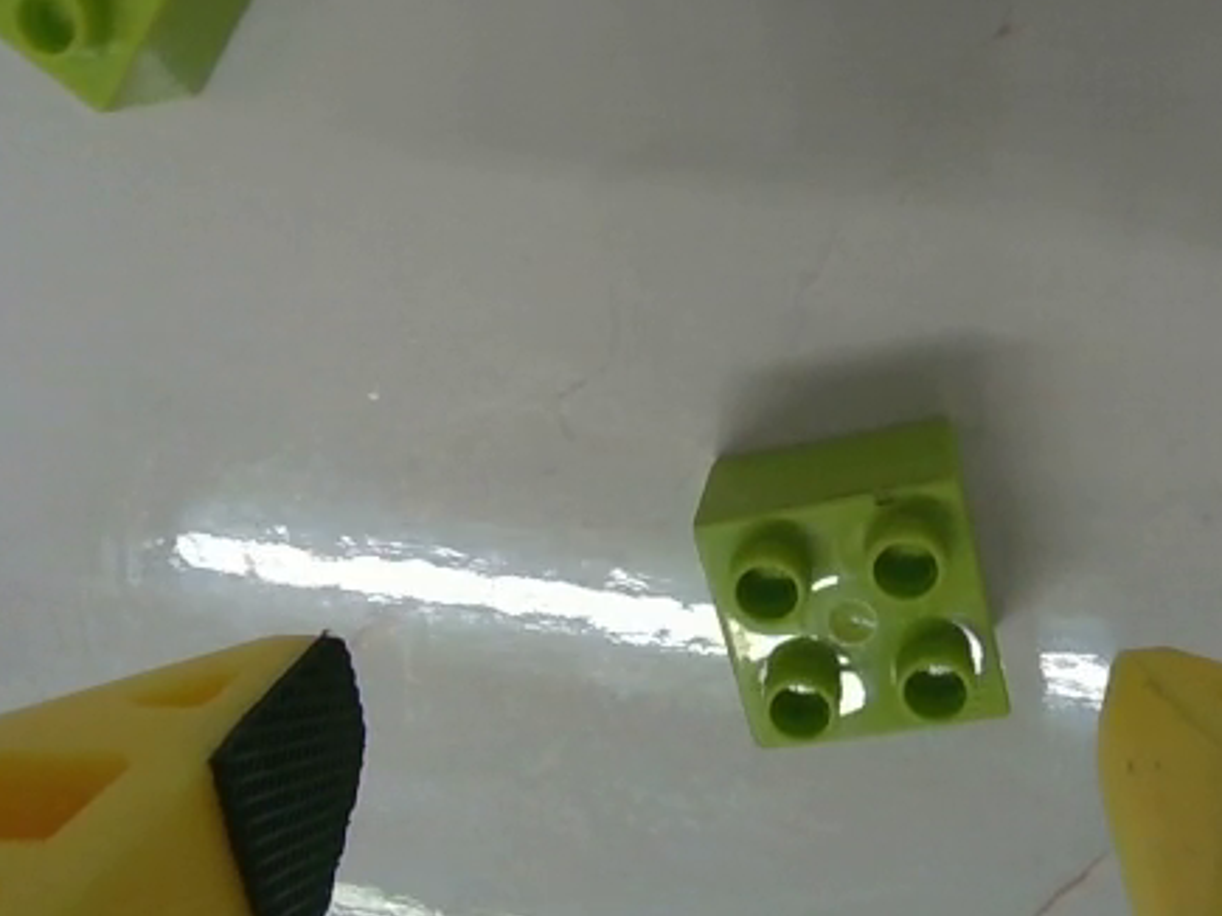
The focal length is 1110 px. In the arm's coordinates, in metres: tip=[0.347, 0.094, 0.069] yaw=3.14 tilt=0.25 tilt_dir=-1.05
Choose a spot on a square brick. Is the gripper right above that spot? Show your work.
Square brick: pixel (852, 585)
Going straight down, the gripper lands at: (763, 515)
Gap right in the image ≈ 0.010 m
Gap up in the image ≈ -0.009 m
Image right, in the arm's axes = (cos(yaw), sin(yaw)) = (cos(3.14), sin(3.14)) = (-1.000, 0.002)
Image up, in the arm's axes = (-sin(yaw), cos(yaw)) = (-0.002, -1.000)
Move = gap right * image right + gap up * image up = 0.010 * (-1.000, 0.002) + (-0.009) * (-0.002, -1.000) = (-0.010, 0.009) m
Target = tip + move = (0.347, 0.094) + (-0.010, 0.009) = (0.337, 0.103) m
Length of the move = sqrt((-0.010)^2 + 0.009^2) = 0.013 m
Lined up (within 0.02 m)? 0.013 < 0.02, so yes
